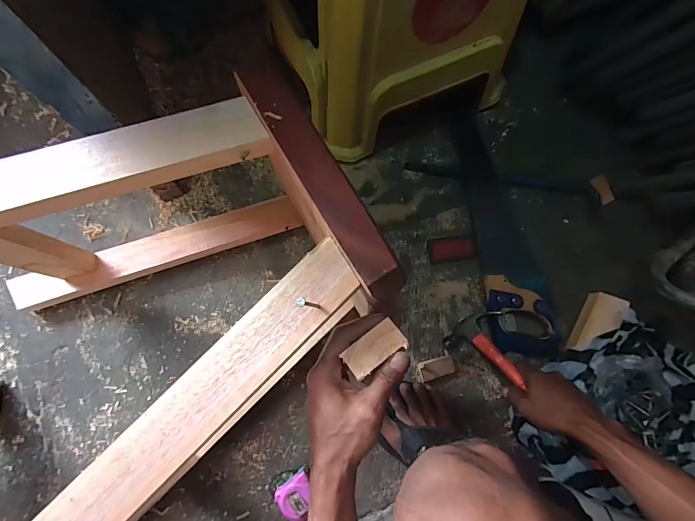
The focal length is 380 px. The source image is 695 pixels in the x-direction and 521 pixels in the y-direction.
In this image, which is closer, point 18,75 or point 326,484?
point 326,484

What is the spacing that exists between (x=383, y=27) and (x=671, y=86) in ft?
1.53

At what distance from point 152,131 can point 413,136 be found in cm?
46.6

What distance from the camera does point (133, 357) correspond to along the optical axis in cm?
61.4

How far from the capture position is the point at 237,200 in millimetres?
687

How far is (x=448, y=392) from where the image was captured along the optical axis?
62.4cm

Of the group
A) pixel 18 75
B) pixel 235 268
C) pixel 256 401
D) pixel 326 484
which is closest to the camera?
pixel 326 484

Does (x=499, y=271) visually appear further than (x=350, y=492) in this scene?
Yes

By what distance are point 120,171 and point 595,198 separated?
0.74 metres

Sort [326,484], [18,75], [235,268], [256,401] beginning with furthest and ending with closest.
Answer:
[235,268] > [256,401] > [18,75] > [326,484]

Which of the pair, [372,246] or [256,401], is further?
[256,401]

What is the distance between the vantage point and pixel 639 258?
0.68 metres

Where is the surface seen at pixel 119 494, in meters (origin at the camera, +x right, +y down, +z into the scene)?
(-0.183, 0.188, 0.302)

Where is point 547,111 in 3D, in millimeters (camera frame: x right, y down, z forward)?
(379, -283, 716)

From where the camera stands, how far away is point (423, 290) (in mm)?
656

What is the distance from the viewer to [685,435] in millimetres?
589

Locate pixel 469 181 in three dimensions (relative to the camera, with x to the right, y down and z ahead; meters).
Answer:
(0.226, -0.145, 0.696)

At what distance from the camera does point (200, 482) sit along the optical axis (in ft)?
1.88

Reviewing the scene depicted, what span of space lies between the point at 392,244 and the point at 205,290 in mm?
333

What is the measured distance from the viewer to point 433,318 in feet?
2.12

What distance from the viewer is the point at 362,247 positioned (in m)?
0.33

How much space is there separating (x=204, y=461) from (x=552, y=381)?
1.711 ft

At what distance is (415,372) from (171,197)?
20.68 inches
